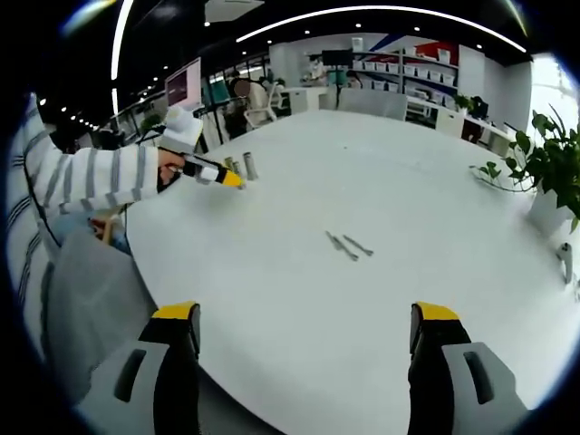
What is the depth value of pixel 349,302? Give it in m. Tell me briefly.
Pixel 349,302 appears at a camera distance of 0.20 meters.
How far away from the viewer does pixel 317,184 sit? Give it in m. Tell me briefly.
The depth of pixel 317,184 is 0.39 meters.
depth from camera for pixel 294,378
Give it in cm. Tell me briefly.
In camera coordinates, pixel 294,378 has a depth of 14 centimeters.
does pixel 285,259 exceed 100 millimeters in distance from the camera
yes
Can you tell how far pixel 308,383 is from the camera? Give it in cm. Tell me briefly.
The estimated depth of pixel 308,383 from the camera is 14 centimeters.
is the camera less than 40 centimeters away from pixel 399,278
yes
